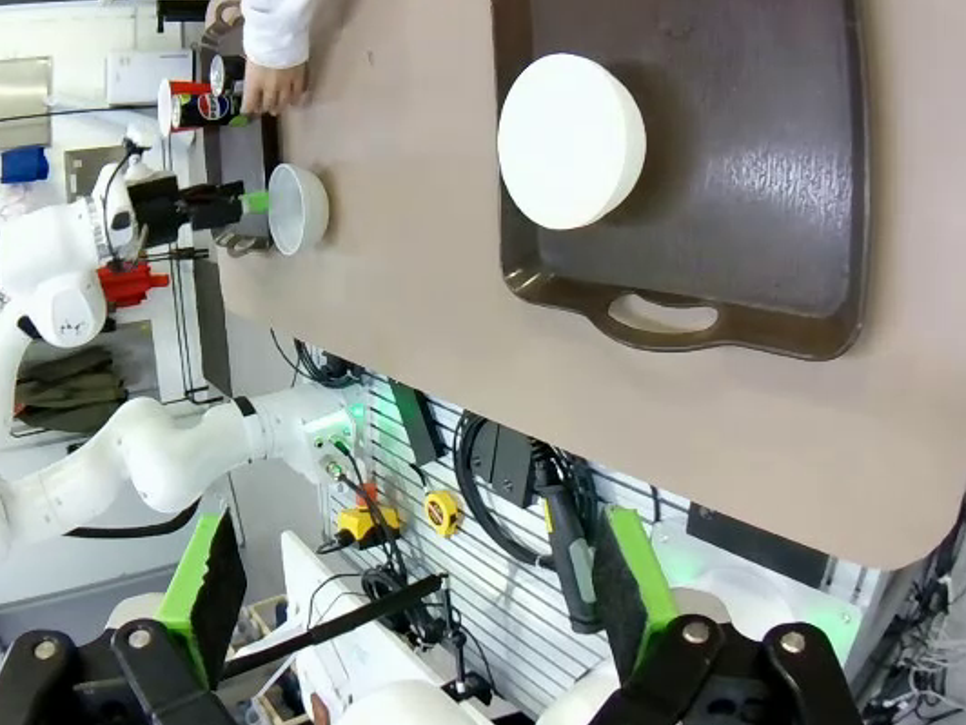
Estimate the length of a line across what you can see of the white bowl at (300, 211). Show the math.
Physical size ~ 10.2 cm
Edge pixels: (296, 165), (300, 250)
Size in the image = sqrt((300 - 296)**2 + (250 - 165)**2) = 85 px
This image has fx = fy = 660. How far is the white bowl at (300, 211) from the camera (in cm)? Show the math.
Distance from the camera = focal length * physical size / size in the image = 660 * 10.2 / 85 = 79.2 cm
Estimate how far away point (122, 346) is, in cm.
391.8
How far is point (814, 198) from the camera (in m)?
0.311
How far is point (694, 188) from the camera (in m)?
0.379
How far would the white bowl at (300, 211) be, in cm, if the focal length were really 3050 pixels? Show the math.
Distance from the camera = focal length * physical size / size in the image = 3050 * 10.2 / 85 = 366.0 cm
